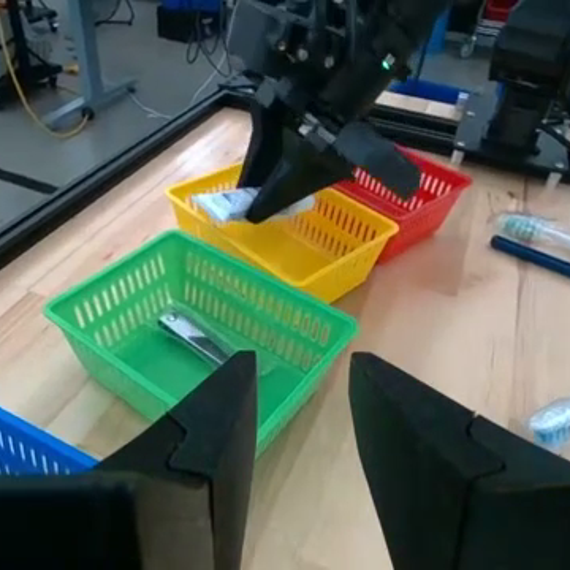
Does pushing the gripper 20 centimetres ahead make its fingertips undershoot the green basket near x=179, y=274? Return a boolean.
True
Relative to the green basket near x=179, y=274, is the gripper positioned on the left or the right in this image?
right
